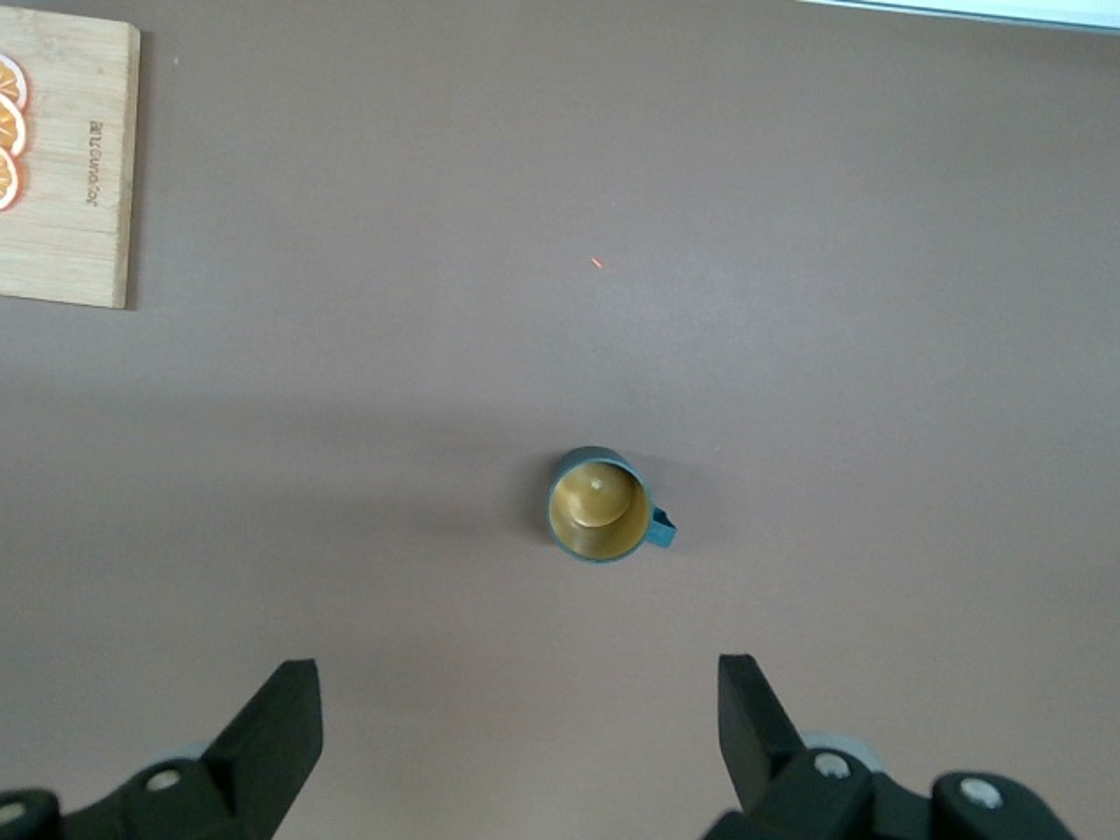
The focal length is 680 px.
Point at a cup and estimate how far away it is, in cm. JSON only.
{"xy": [604, 515], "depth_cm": 60.0}
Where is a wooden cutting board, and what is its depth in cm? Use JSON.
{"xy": [63, 231], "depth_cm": 57.6}
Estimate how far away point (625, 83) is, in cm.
57.2
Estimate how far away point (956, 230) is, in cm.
57.9
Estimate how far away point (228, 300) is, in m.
0.593
